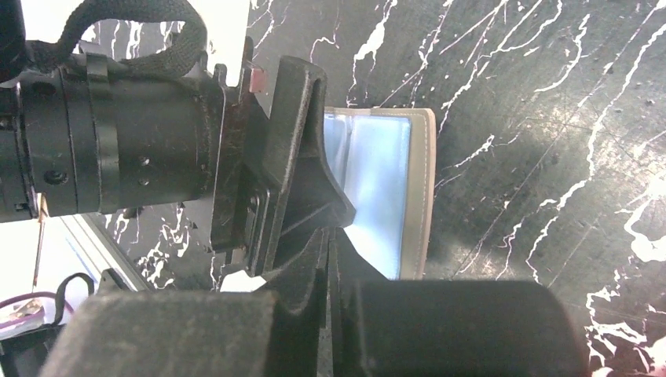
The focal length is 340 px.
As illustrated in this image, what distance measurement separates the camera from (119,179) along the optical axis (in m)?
0.124

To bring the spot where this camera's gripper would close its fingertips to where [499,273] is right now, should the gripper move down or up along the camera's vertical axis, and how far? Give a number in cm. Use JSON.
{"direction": "down", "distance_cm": 2.9}

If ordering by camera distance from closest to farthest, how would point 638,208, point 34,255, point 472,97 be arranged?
point 638,208 < point 472,97 < point 34,255

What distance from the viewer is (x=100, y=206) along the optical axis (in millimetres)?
126

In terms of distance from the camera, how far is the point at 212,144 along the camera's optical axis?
0.135 meters

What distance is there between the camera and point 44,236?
1.904 ft

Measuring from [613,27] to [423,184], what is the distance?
0.117m

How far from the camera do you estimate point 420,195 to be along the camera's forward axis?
0.200m

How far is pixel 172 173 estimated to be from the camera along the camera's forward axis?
134 mm

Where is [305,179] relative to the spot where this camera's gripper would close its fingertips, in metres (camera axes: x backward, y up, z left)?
(-0.021, 0.025, 0.012)

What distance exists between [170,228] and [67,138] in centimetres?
28.5

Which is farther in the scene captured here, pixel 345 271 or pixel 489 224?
pixel 489 224

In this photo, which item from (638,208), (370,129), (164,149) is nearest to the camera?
(164,149)

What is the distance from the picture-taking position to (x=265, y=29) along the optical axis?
0.274 meters

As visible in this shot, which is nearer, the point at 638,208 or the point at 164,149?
the point at 164,149

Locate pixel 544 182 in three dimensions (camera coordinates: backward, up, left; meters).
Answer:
(-0.182, 0.005, -0.114)

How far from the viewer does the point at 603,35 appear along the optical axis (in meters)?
0.163

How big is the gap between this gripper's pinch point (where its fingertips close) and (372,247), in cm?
8.4

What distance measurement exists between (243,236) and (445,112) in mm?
138

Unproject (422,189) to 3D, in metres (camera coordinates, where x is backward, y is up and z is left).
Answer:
(-0.199, 0.001, -0.052)

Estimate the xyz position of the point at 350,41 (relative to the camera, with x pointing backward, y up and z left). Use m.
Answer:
(-0.235, 0.104, -0.012)

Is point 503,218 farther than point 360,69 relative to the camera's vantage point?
No

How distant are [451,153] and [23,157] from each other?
19.7 cm

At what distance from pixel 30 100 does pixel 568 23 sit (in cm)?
23.0

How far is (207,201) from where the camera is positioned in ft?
0.480

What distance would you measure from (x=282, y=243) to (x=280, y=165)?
0.050 metres

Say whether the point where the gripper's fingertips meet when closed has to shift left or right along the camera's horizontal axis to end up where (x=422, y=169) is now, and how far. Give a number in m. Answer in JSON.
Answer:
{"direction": "right", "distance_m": 0.053}
